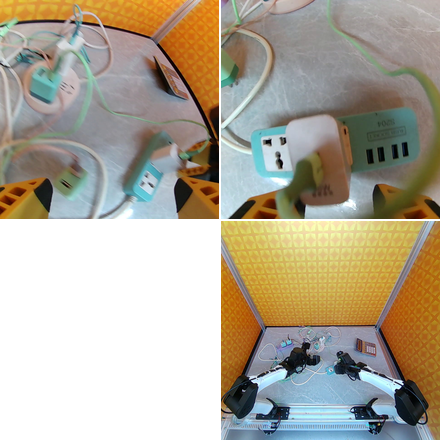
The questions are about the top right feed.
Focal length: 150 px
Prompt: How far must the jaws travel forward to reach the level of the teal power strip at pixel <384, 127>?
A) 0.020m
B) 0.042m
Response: B) 0.042m

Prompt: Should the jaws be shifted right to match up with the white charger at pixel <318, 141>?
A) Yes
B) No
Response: B) No

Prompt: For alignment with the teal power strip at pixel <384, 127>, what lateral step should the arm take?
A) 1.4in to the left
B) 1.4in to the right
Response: B) 1.4in to the right

